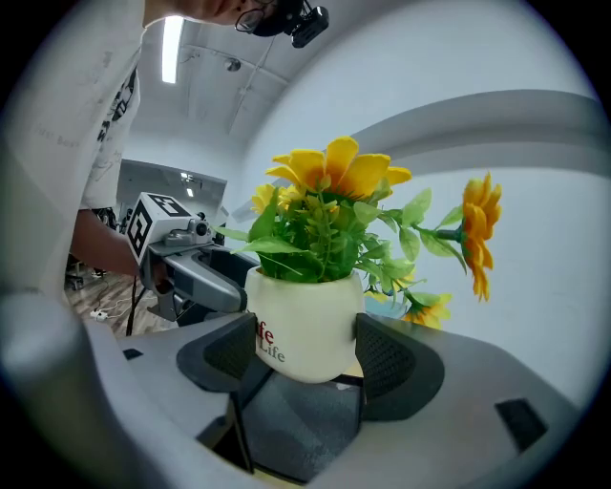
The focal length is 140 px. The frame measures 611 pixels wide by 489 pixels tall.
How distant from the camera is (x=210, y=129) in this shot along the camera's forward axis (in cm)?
216.6

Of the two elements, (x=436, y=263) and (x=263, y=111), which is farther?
(x=263, y=111)

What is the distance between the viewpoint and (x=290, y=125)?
3.241ft

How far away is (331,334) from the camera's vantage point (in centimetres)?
7.9

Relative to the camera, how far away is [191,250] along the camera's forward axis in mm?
151

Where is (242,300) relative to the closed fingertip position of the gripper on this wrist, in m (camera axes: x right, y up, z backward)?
(-0.044, 0.006, -0.002)

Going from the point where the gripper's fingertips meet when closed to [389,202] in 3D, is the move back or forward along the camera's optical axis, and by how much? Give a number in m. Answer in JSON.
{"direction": "forward", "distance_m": 0.418}

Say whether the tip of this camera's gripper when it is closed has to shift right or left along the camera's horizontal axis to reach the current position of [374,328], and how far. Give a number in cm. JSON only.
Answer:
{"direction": "right", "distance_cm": 4.4}

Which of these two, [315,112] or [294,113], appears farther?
[294,113]

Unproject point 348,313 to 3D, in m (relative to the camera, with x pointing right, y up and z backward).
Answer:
(0.027, -0.044, -0.084)

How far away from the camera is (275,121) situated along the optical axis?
1.335m

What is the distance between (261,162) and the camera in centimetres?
143.8

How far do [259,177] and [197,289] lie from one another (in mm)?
1519

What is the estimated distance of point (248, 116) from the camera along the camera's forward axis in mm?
1957

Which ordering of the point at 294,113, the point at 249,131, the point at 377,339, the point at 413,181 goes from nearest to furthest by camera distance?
the point at 377,339
the point at 413,181
the point at 294,113
the point at 249,131

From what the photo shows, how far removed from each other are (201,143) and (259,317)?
3464mm

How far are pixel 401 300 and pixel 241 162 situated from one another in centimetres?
328.7

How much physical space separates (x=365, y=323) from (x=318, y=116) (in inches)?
39.87

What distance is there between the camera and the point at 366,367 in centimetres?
6.7

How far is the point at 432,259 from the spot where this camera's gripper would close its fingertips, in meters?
0.510

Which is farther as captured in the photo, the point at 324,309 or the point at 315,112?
the point at 315,112

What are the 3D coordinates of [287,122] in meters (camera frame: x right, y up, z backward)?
(-0.156, 1.051, -1.047)

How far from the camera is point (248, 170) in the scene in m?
1.870

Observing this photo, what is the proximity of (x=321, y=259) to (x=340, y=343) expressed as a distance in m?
0.057

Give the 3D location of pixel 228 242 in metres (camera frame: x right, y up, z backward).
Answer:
(-1.432, 0.015, -2.503)

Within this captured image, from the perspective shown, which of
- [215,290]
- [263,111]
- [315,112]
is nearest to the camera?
[215,290]

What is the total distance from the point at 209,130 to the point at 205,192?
2.887 meters
